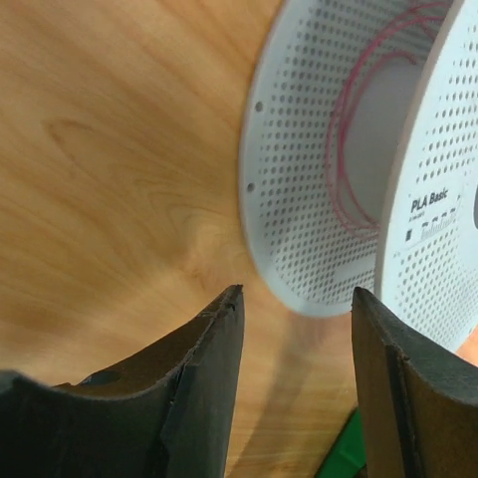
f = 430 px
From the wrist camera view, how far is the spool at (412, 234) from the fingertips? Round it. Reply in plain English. Close to 4 cm.
